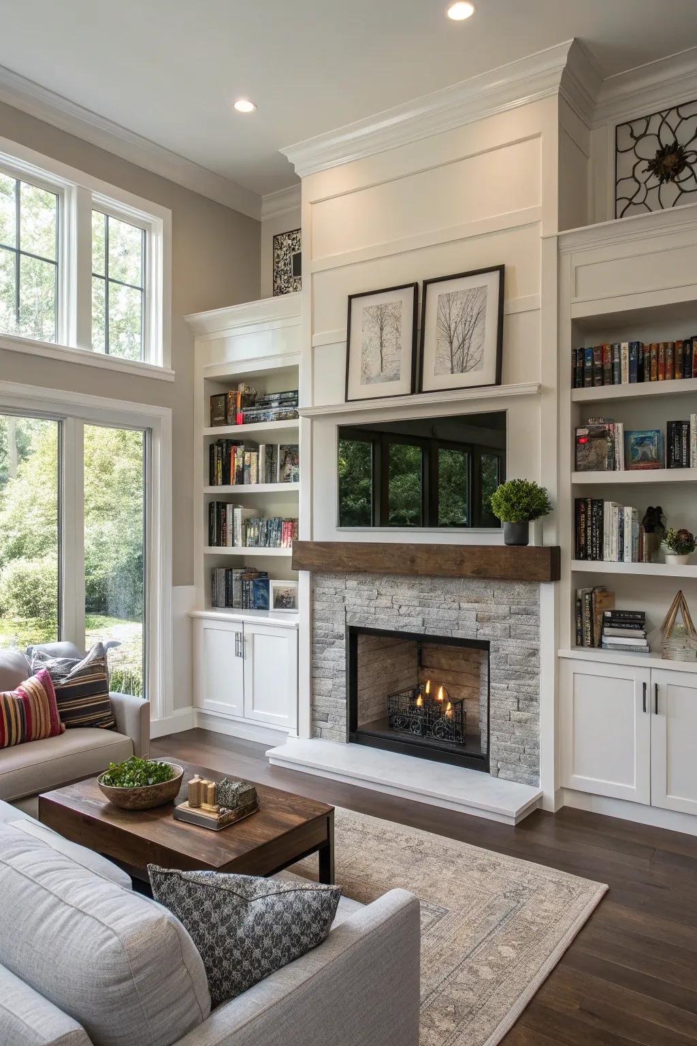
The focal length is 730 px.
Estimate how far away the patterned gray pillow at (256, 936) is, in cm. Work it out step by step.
Edges: (151, 894), (341, 894)
Real span ≈ 34.7 cm
Apparent span = 341 - 151 = 190 px
Depth = focal length · real span / apparent span = 730 · 34.7 / 190 = 133.3 cm
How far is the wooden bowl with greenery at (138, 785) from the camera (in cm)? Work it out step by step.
Edges: (97, 779), (179, 790)
Real span ≈ 28.4 cm
Apparent span = √((179 - 97)² + (790 - 779)²) = 83 px
Depth = focal length · real span / apparent span = 730 · 28.4 / 83 = 249.8 cm
